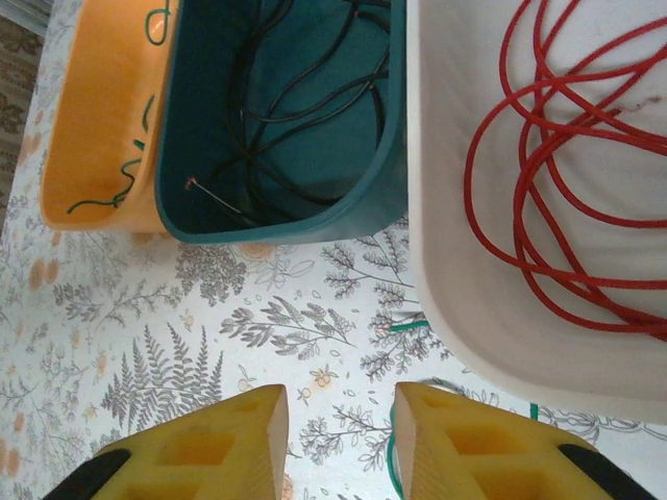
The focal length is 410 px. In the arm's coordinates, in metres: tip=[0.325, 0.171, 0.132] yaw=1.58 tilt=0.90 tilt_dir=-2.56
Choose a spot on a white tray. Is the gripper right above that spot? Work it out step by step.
White tray: pixel (485, 313)
Where the gripper would land: (482, 382)
Error right in the picture: about 0.013 m
Error up in the picture: about 0.028 m
Picture right, in the arm's axes = (cos(yaw), sin(yaw)) = (cos(1.58), sin(1.58)) = (-0.009, 1.000)
Picture up, in the arm's axes = (-sin(yaw), cos(yaw)) = (-1.000, -0.009)
Move = error right * picture right + error up * picture up = 0.013 * (-0.009, 1.000) + 0.028 * (-1.000, -0.009) = (-0.028, 0.013) m
Target = tip + move = (0.325, 0.171) + (-0.028, 0.013) = (0.297, 0.184) m
Distance to move = sqrt((-0.028)^2 + 0.013^2) = 0.031 m
Lined up (within 0.02 m)? 0.031 >= 0.02, so no
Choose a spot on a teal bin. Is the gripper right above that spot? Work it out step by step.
Teal bin: pixel (335, 158)
Where the gripper would land: (482, 382)
Error right in the picture: about -0.073 m
Error up in the picture: about 0.133 m
Picture right, in the arm's axes = (cos(yaw), sin(yaw)) = (cos(1.58), sin(1.58)) = (-0.009, 1.000)
Picture up, in the arm's axes = (-sin(yaw), cos(yaw)) = (-1.000, -0.009)
Move = error right * picture right + error up * picture up = -0.073 * (-0.009, 1.000) + 0.133 * (-1.000, -0.009) = (-0.132, -0.074) m
Target = tip + move = (0.325, 0.171) + (-0.132, -0.074) = (0.193, 0.097) m
Distance to move = sqrt((-0.132)^2 + (-0.074)^2) = 0.151 m
Lined up (within 0.02 m)? 0.151 >= 0.02, so no
